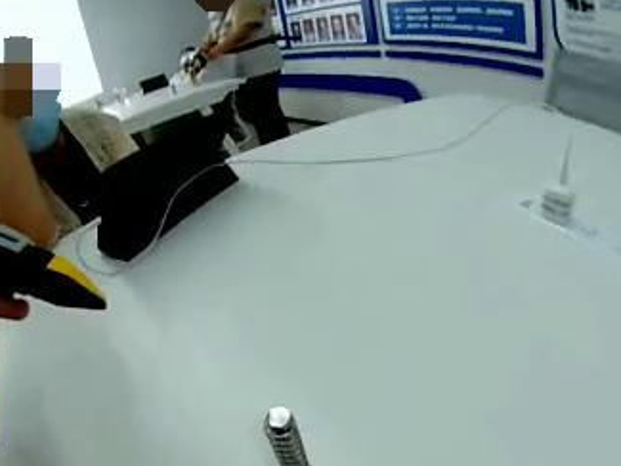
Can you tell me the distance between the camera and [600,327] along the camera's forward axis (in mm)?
254

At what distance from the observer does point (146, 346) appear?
12.21 inches

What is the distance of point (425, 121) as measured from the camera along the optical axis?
0.783 m

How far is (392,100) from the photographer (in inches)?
111.43

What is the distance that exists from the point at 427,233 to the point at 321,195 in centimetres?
15.8

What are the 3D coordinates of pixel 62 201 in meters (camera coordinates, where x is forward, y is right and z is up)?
(0.717, -0.502, 0.092)

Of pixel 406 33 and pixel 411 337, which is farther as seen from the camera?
pixel 406 33

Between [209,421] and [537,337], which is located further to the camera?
[537,337]

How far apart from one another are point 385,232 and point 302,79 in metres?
3.477

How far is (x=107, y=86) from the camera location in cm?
377.0

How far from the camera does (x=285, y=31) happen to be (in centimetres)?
343.0

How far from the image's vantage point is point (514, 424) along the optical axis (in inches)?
7.83

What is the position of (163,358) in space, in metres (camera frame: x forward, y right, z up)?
(0.295, -0.118, -0.096)

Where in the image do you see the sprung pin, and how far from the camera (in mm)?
(285, 444), 168 mm

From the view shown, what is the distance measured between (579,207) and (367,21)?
2697mm

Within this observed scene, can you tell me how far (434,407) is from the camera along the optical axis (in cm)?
22.1

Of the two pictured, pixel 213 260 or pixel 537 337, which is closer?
pixel 537 337

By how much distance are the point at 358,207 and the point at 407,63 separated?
2.466 meters
